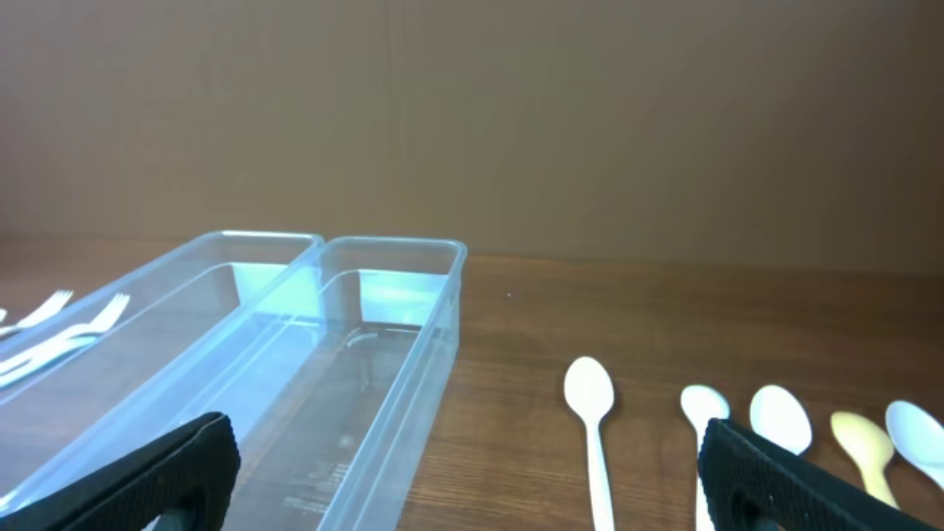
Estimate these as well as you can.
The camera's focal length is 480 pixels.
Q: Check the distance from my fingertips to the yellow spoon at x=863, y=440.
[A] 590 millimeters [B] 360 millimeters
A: B
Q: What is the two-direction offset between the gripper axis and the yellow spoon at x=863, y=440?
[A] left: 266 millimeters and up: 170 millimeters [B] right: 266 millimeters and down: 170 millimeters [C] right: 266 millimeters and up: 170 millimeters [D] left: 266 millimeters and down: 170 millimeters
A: B
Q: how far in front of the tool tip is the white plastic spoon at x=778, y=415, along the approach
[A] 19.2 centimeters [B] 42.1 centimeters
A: A
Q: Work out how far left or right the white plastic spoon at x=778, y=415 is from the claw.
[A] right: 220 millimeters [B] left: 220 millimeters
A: A
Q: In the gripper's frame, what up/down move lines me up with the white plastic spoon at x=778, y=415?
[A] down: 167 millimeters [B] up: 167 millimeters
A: A
